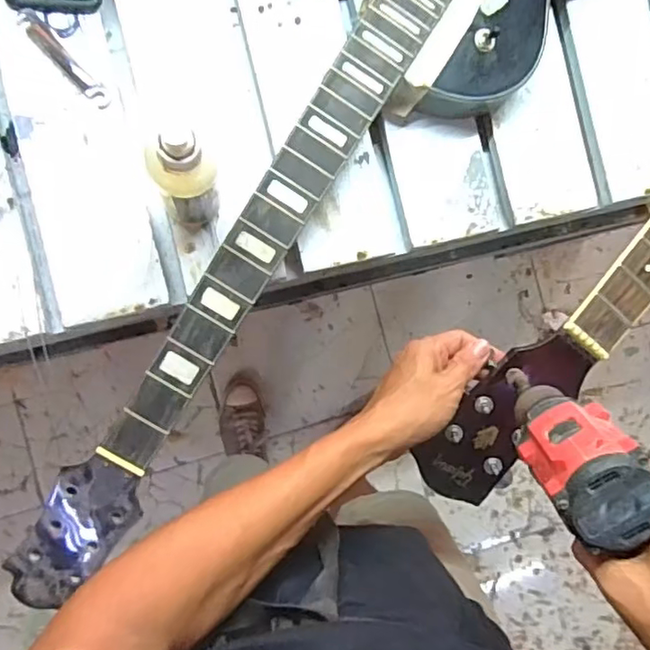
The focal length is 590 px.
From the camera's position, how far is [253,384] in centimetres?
129.2

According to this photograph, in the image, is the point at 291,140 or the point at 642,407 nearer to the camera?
the point at 291,140

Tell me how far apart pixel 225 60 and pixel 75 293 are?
24.9 centimetres

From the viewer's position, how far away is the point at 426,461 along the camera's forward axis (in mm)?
525

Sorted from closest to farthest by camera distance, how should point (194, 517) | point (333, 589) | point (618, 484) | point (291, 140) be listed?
point (618, 484) < point (194, 517) < point (333, 589) < point (291, 140)

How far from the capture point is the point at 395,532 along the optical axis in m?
0.519

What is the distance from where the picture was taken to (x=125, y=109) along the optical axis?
50.7 centimetres

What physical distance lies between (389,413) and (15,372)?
3.377 feet

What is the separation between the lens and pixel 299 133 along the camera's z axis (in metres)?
0.480

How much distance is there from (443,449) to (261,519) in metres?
0.195

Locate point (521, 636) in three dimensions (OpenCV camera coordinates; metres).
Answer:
(0.457, 0.724, 1.390)

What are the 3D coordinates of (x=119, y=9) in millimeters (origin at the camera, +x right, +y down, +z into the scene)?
(-176, -270, 504)

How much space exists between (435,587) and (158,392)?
270 millimetres

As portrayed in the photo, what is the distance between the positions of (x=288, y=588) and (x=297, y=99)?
40.7cm

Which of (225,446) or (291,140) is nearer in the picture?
(291,140)

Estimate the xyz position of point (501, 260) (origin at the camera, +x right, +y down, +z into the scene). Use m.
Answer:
(0.409, -0.149, 1.376)

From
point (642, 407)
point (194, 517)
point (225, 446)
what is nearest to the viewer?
point (194, 517)

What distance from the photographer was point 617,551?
0.328 meters

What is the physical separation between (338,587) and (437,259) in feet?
1.331

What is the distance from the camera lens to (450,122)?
0.547 metres

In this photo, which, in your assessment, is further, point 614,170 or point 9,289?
point 614,170

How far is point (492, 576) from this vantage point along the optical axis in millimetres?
1380

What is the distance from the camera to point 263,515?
396 millimetres
